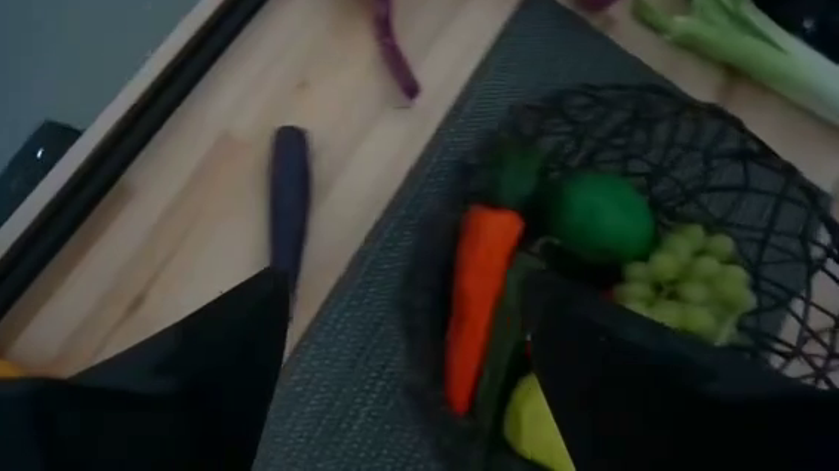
<question>If the dark aubergine is struck on the side facing away from the carrot, which way does it get knocked from the camera's view, left or right?</question>
<answer>Right.</answer>
<question>If a box is put right beside the dark aubergine on its right-hand side in the picture, is it horizontally closer to the carrot than the dark aubergine is?</question>
<answer>Yes.</answer>
<question>A curtain is lowered over the photo from its top edge. Which of the carrot or the dark aubergine gets covered first?</question>
<answer>The dark aubergine.</answer>
